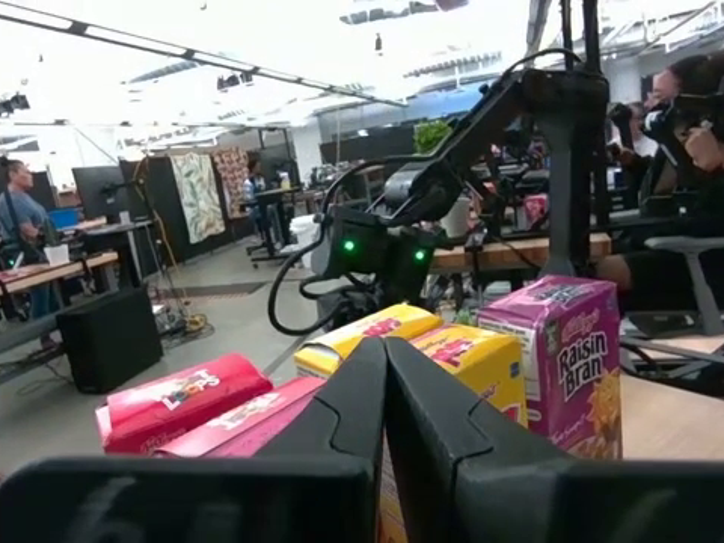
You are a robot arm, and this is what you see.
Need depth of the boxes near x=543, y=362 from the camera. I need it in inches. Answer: Roughly 9.6 inches.
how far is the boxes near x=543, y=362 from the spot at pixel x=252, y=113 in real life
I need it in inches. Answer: Roughly 230.7 inches in a straight line.
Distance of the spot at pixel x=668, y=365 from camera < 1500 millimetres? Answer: yes
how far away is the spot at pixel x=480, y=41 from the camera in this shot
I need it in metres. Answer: It's roughly 5.181 metres from the lens.
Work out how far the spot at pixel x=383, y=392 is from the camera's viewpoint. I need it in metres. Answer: About 0.078 metres.
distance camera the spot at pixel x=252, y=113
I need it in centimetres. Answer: Somewhere near 562.7 centimetres.
